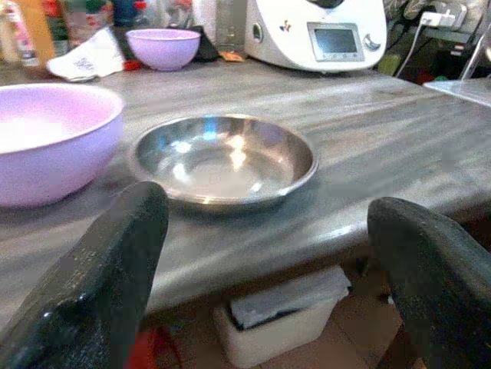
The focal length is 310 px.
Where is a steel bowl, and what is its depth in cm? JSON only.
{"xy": [215, 163], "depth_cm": 30.2}
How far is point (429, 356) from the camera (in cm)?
7.2
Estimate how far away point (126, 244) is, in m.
0.069
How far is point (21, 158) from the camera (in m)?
0.186
